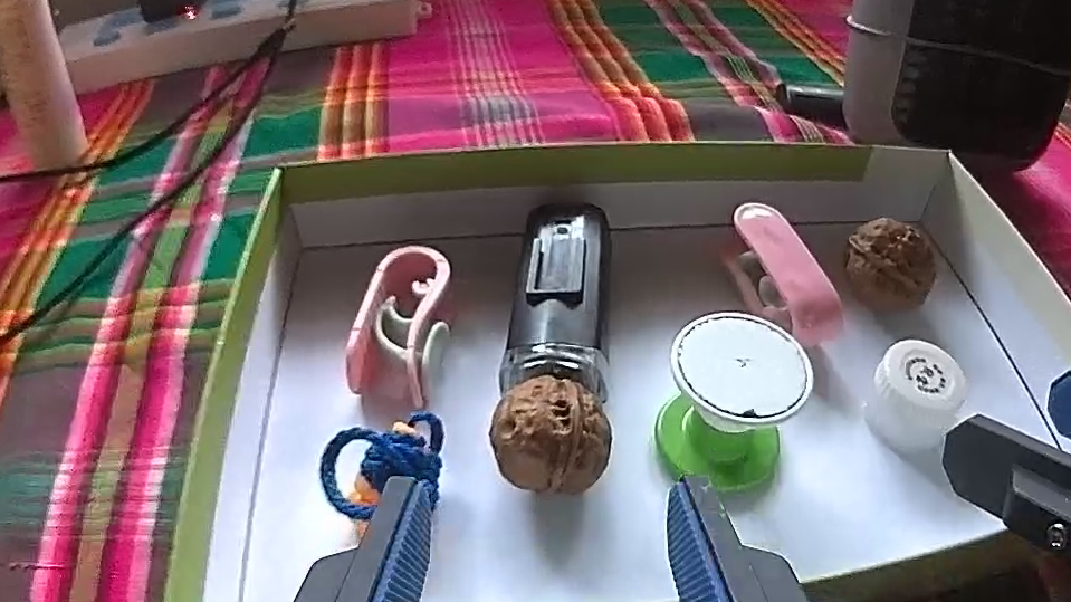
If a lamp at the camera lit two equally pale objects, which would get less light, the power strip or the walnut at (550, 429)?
The power strip.

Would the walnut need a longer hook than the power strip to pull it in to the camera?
No.

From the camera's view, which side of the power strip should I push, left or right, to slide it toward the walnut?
Left.

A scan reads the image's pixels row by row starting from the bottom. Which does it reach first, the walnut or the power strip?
The walnut.

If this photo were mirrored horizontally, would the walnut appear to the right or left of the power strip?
Left.

